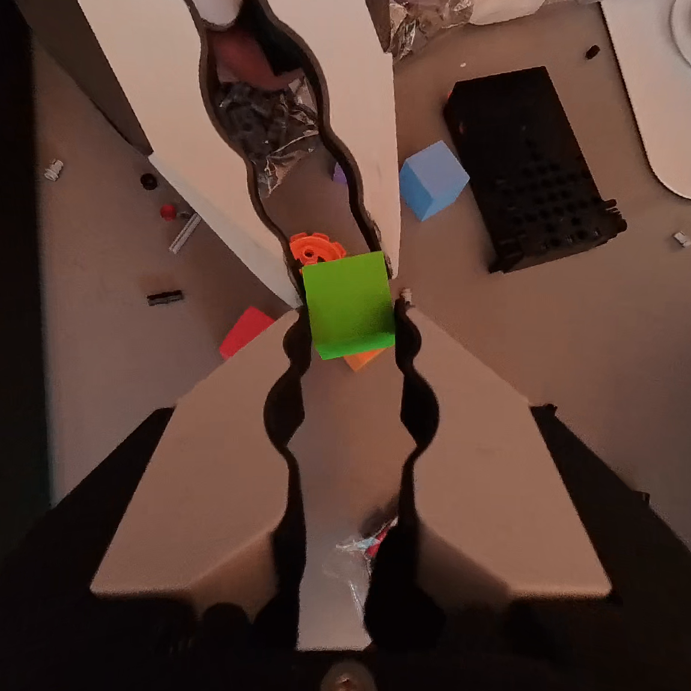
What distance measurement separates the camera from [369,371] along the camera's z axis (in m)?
0.249

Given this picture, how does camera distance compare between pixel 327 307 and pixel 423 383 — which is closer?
pixel 423 383

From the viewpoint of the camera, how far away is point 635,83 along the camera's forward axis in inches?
12.15

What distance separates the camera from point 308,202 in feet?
0.873

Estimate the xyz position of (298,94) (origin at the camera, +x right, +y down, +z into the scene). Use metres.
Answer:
(-0.024, -0.133, 0.260)

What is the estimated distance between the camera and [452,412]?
9.2 cm

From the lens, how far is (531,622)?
60mm

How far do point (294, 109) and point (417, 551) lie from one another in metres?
0.246

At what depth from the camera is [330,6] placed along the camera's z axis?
0.131m

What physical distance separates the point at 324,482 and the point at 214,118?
16.5 cm

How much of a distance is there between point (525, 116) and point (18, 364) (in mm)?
282

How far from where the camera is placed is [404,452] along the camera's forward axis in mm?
242

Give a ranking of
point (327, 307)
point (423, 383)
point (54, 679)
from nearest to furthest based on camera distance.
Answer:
1. point (54, 679)
2. point (423, 383)
3. point (327, 307)

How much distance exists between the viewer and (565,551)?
66 mm

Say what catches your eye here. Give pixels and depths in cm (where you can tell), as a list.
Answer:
- light blue cube [432, 179]: 24.9 cm
- red cube [245, 333]
- black perforated plate [532, 167]: 26.1 cm

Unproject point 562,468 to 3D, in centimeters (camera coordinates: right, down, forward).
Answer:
(3.6, 2.0, 7.9)

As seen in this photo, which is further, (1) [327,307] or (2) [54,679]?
(1) [327,307]

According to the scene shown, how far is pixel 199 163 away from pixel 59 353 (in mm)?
145
